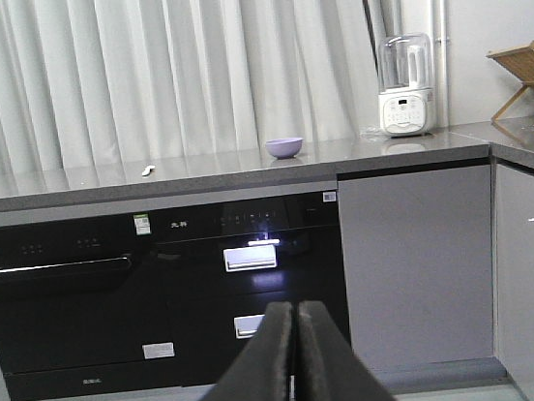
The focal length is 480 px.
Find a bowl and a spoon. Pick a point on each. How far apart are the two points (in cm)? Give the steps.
Bowl: pixel (284, 147), depth ≈ 157.7 cm
Spoon: pixel (147, 171), depth ≈ 165.1 cm
Difference in the image plane ≈ 47.9 cm
Depth difference = 165.1 - 157.7 = 7.4 cm
Total distance = √(difference in the image plane² + depth difference²) = √(47.9² + 7.4²) = 48.5 cm
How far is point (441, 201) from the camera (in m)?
1.422
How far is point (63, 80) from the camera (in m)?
2.010
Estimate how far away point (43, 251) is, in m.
1.524
